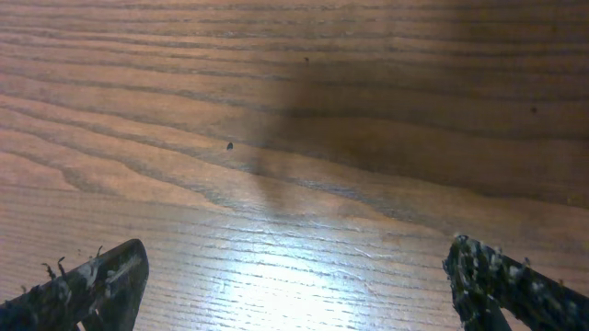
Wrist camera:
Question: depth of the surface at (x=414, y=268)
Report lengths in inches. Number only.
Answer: 5.5

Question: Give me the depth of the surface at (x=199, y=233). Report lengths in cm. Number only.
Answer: 16.2

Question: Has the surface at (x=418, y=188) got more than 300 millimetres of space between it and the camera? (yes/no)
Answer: no

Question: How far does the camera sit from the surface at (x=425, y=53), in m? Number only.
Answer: 0.139

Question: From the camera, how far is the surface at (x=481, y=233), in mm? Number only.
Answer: 135

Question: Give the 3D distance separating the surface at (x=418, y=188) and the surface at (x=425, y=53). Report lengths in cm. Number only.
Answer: 6.3

